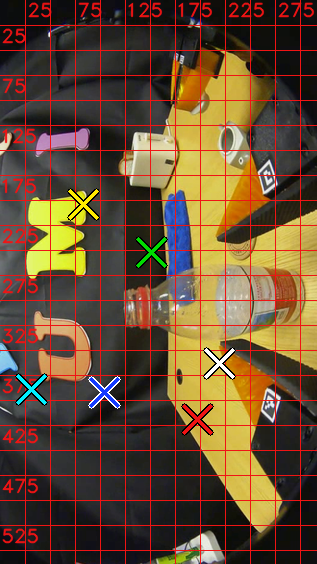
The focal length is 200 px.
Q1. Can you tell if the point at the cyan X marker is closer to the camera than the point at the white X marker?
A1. no

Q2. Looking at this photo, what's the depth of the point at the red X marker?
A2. About 38.6 centimetres from the camera.

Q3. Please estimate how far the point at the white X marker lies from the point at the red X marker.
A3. About 19.3 centimetres.

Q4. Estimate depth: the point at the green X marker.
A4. Maybe 71.5 centimetres.

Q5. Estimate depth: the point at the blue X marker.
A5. Estimated at 63.3 centimetres.

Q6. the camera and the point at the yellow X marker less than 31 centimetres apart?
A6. no

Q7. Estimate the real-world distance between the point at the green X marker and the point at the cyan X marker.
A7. The distance is about 84.1 centimetres.

